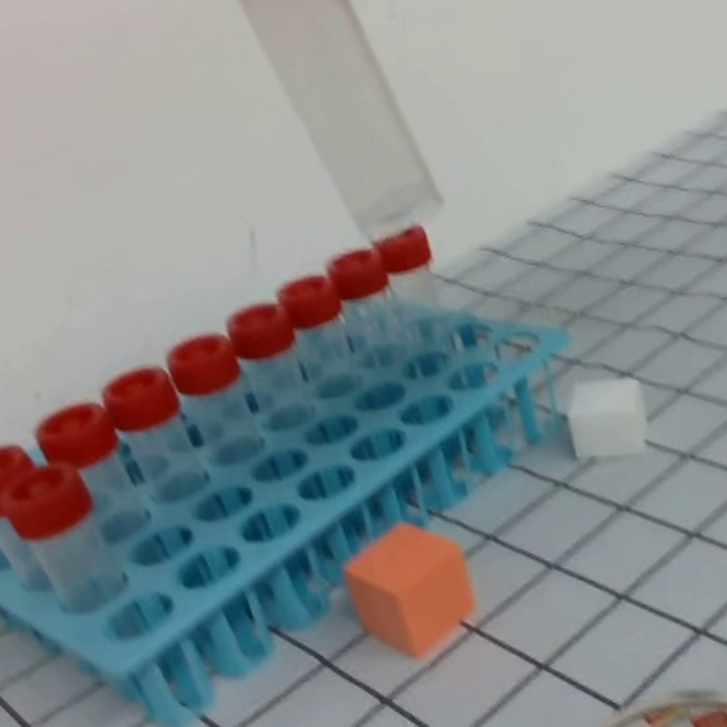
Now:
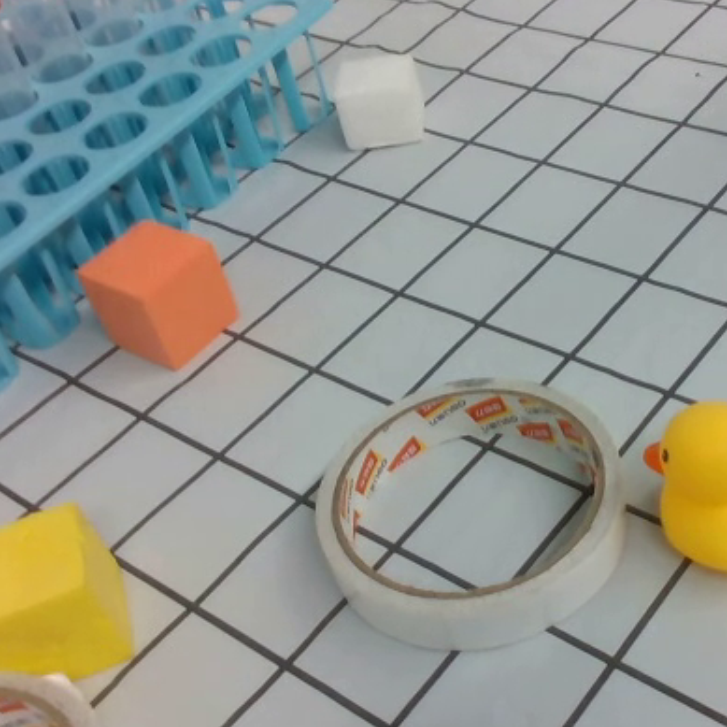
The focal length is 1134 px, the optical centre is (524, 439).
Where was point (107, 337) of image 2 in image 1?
[358, 624]
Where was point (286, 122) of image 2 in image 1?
[520, 431]
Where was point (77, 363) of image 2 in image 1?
[331, 646]
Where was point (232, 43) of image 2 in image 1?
[481, 370]
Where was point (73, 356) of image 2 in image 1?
[328, 639]
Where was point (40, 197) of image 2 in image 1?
[311, 501]
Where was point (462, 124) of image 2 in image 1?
[681, 438]
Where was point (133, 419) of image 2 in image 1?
[378, 703]
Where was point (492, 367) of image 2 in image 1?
[715, 678]
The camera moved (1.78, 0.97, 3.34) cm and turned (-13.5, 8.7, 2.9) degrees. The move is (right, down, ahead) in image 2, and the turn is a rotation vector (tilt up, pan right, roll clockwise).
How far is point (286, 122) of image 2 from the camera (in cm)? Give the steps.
Match in image 1: (520, 431)
Lens distortion: small
With the camera's turn undone = (520, 431) rotated by (13.5, -8.7, -2.9) degrees = (335, 161)
Disparity in x = 335 − 286 = 49 px
Pixels from centre = 335 − 524 = -189 px
Depth = (focal length × move right − pixels from centre × move ahead) ÷ disparity = (1134 × 1.78 − (-189) × 3.34) ÷ 49 = (2018.52 − (-631.26)) ÷ 49 = 2649.78 ÷ 49 = 54.1 cm
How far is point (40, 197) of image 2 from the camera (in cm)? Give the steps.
Match in image 1: (311, 501)
Lens distortion: small
With the camera's turn undone = (311, 501) rotated by (13.5, -8.7, -2.9) degrees = (118, 244)
Disparity in x = 118 − 40 = 78 px
Pixels from centre = 118 − 524 = -406 px
Depth = (focal length × move right − pixels from centre × move ahead) ÷ disparity = (1134 × 1.78 − (-406) × 3.34) ÷ 78 = (2018.52 − (-1356.04)) ÷ 78 = 3374.56 ÷ 78 = 43.3 cm
